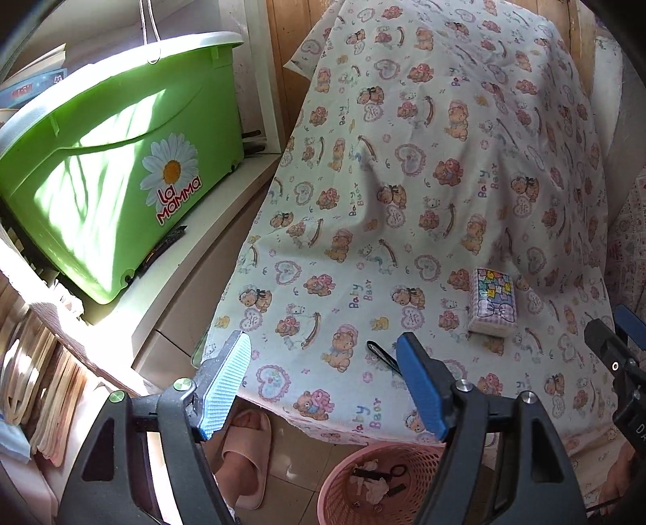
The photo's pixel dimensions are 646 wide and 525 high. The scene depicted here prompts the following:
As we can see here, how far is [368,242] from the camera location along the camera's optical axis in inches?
11.71

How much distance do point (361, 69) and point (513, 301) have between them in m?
0.33

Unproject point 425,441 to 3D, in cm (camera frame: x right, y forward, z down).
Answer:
(9.0, 16.2, 14.8)

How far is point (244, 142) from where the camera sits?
470 millimetres

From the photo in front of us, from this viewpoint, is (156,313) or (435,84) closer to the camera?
(435,84)

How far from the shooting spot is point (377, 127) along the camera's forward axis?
9.42 inches

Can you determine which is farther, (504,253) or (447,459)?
(504,253)

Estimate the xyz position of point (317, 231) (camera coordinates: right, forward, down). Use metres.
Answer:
(-0.004, 0.291, -0.045)

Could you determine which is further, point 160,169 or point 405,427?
point 160,169

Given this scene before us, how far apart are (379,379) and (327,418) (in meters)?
0.06

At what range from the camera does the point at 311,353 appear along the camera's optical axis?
0.22 meters

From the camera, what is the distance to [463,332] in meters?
0.22

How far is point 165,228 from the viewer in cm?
30.8

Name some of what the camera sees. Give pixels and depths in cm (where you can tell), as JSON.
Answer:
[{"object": "pink mesh basket", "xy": [343, 490]}, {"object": "bear-print cloth", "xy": [403, 181], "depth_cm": 25.1}, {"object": "tissue pack", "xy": [492, 303], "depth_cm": 20.7}, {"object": "black spoon", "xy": [381, 355], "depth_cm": 21.4}, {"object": "pink slipper", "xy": [245, 441], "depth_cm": 44.3}, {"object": "green lidded box", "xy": [113, 169]}]

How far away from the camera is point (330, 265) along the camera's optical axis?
0.29 m

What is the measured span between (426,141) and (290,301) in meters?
0.23

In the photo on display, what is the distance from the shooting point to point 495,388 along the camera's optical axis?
6.95 inches

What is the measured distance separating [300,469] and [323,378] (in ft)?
1.48
